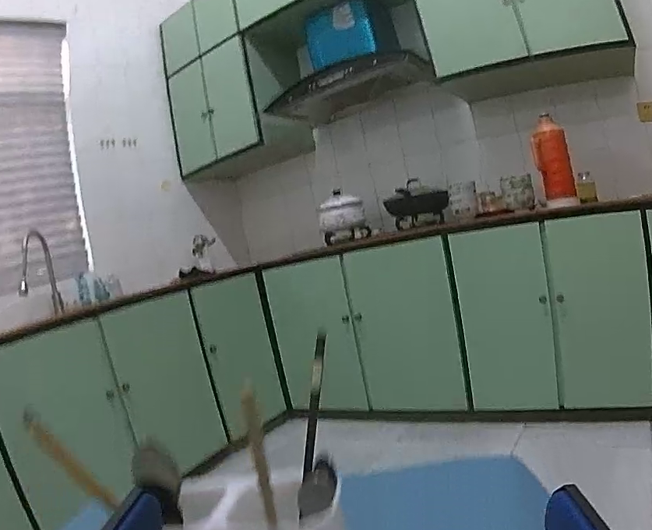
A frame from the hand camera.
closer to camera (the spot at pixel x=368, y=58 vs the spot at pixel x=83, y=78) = spot at pixel x=368, y=58
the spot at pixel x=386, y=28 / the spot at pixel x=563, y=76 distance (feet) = 3.0
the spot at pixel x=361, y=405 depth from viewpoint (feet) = 6.9
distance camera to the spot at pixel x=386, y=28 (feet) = 7.4
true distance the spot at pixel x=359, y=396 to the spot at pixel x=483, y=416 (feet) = 1.9
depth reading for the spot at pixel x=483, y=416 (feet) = 5.8
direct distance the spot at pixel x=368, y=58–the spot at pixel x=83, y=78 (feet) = 5.0
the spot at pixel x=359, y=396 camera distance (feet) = 6.9
